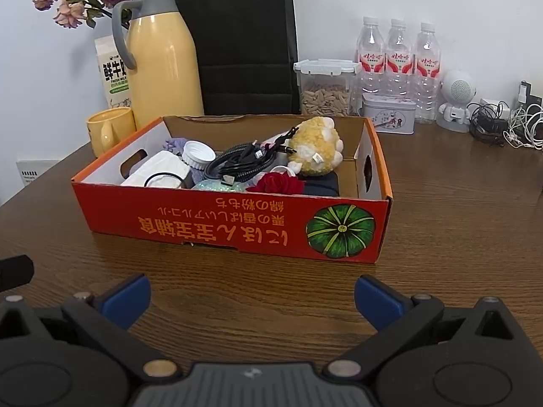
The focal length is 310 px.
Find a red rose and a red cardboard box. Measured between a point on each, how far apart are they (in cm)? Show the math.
Red rose: pixel (276, 184), depth ≈ 28.5 cm
Red cardboard box: pixel (236, 222), depth ≈ 27.9 cm
Difference across the image ≈ 5.1 cm
Depth difference = 28.5 - 27.9 = 0.6 cm
Straight-line distance = √(difference across the image² + depth difference²) = √(5.1² + 0.6²) = 5.1 cm
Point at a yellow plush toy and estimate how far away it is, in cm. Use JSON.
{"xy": [317, 147], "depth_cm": 32.1}
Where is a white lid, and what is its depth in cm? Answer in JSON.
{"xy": [197, 153], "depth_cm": 37.2}
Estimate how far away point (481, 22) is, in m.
0.48
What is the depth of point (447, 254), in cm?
27.0
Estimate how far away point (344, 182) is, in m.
0.40
